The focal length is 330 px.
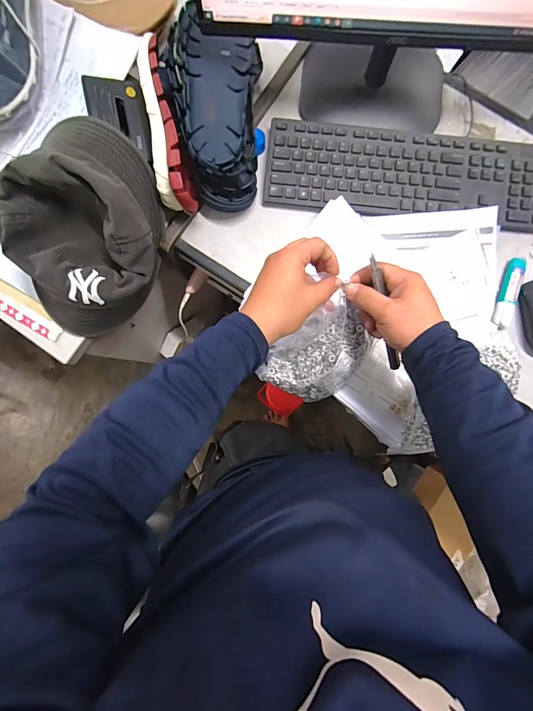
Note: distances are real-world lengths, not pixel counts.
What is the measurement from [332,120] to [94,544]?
589 mm

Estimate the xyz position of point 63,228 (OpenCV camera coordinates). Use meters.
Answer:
(-0.275, -0.172, 0.453)

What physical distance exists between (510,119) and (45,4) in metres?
0.712

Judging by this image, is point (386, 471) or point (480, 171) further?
point (480, 171)

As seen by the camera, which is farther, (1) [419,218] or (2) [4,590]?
(1) [419,218]

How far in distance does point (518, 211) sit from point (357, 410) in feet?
1.221

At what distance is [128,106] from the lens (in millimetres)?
448

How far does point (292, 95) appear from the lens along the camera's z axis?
524 millimetres

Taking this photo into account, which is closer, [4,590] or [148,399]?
[4,590]

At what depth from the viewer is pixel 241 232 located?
50.3cm

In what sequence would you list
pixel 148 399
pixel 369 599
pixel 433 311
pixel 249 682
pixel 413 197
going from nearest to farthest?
pixel 249 682, pixel 369 599, pixel 148 399, pixel 433 311, pixel 413 197

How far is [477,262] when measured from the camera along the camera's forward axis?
46.7cm

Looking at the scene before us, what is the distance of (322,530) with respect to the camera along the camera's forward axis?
252 mm

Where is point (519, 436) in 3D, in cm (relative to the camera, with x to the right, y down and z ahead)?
(19.9, 6.4, 26.3)

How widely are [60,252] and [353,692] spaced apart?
1.679 feet

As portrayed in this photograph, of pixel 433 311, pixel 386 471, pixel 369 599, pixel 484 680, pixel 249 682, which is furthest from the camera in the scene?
pixel 386 471

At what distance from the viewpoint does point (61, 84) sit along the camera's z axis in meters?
0.494

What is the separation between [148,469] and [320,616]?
15.2cm

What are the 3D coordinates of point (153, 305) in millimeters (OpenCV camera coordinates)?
(-230, -102, 682)

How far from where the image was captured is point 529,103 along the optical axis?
1156mm

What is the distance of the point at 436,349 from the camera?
0.317 m

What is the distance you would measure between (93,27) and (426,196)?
545 millimetres

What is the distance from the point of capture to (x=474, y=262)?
18.37 inches
